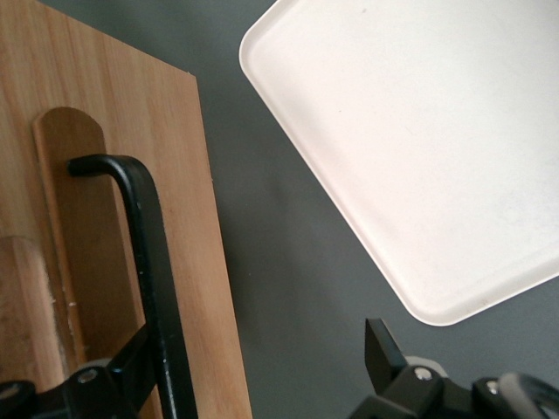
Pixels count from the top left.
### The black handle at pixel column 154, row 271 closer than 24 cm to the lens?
yes

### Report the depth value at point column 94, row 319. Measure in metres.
Somewhere near 0.136 m.

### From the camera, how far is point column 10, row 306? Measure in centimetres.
It's roughly 12.2 cm from the lens.

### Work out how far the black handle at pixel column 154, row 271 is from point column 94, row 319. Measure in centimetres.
It's about 4.0 cm.

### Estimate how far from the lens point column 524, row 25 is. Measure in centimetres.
About 29.5 cm from the camera.

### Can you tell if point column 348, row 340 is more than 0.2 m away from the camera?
yes

